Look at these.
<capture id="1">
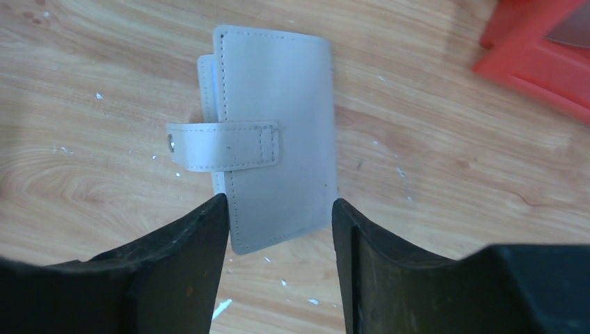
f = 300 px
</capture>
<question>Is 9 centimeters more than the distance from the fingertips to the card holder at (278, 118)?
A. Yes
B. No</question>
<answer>A</answer>
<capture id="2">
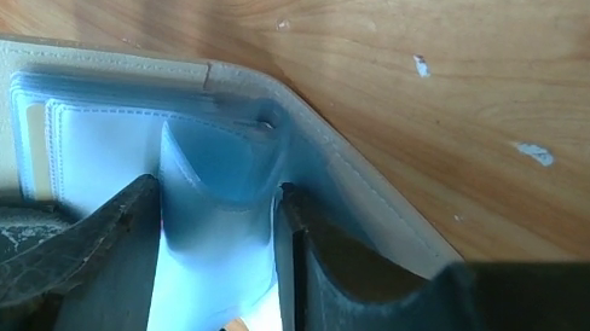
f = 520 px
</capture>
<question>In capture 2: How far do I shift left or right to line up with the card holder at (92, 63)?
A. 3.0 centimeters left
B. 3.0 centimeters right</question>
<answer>A</answer>
